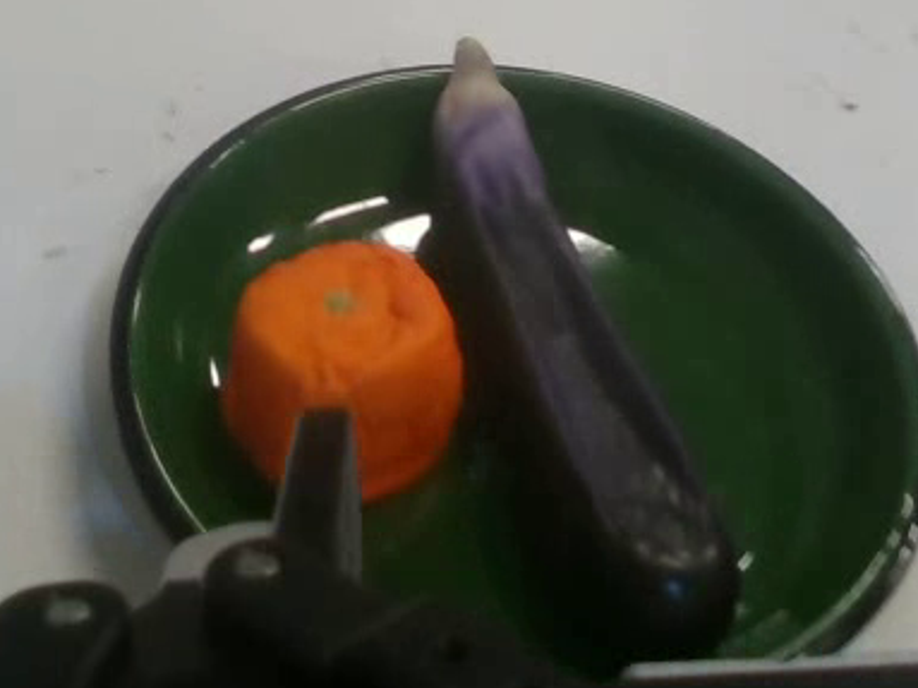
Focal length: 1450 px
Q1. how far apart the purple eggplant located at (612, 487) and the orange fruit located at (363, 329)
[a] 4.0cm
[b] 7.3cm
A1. [b]

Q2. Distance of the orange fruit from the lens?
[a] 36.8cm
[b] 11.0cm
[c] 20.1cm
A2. [a]

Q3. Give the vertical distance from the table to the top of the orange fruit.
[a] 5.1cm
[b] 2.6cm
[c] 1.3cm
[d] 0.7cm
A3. [a]

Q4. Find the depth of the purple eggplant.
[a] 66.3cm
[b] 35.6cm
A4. [b]

